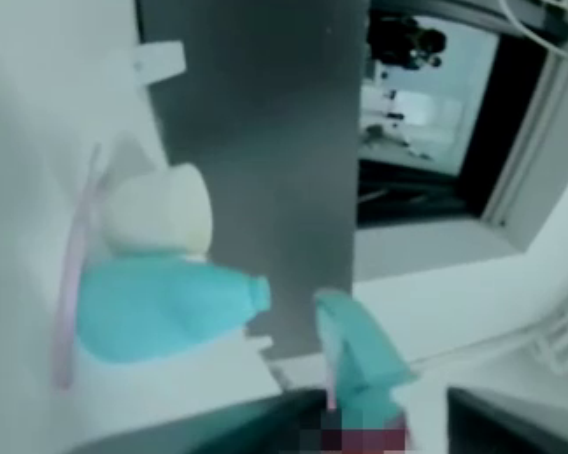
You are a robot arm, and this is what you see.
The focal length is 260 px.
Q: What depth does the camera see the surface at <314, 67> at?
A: The depth is 28.2 centimetres.
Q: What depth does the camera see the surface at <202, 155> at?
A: The depth is 35.0 centimetres.
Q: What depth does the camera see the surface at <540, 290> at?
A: The depth is 97.9 centimetres.
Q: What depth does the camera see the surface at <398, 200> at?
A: The depth is 98.4 centimetres.
